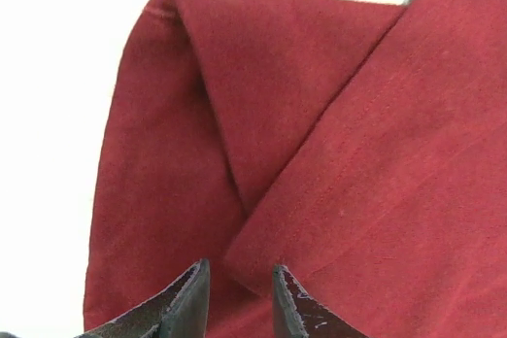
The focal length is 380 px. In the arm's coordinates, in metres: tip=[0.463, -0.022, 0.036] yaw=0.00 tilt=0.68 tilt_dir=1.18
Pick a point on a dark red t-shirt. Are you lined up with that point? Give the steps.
Dark red t-shirt: at (383, 166)
Going straight down, the gripper lands at: (232, 261)
Error right in the picture: about 0.062 m
Error up in the picture: about 0.039 m
Picture right, in the arm's axes = (cos(yaw), sin(yaw)) = (cos(0.00), sin(0.00)) = (1.000, 0.000)
Picture up, in the arm's axes = (-sin(yaw), cos(yaw)) = (0.000, 1.000)
Move = error right * picture right + error up * picture up = 0.062 * (1.000, 0.000) + 0.039 * (0.000, 1.000) = (0.062, 0.039) m
Goal = tip + move = (0.463, -0.022) + (0.062, 0.039) = (0.525, 0.017) m
Distance to move = sqrt(0.062^2 + 0.039^2) = 0.073 m
Lined up (within 0.02 m)? 0.073 >= 0.02, so no
